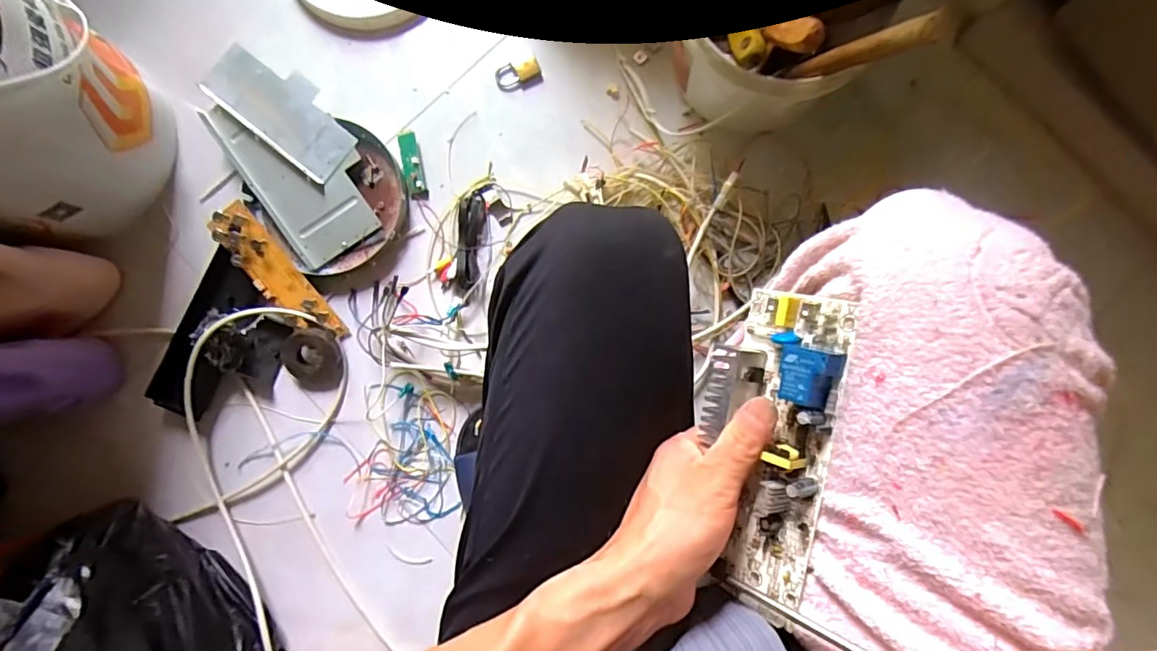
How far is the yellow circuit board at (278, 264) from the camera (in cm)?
68.6
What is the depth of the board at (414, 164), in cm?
71.1
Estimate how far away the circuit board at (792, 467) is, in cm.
32.9
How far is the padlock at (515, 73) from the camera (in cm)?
72.0
